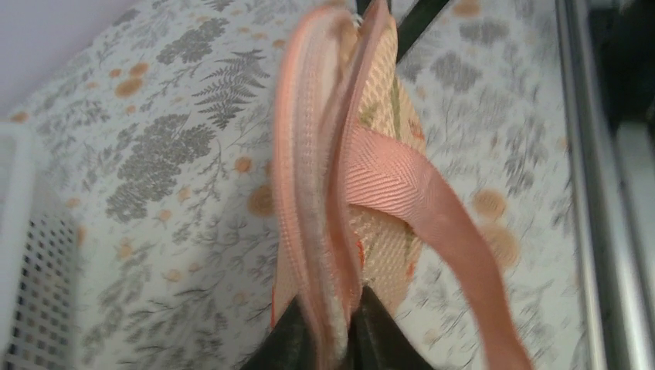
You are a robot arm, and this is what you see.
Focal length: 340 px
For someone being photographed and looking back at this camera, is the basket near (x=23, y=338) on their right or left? Right
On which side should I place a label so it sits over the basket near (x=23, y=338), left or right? Left
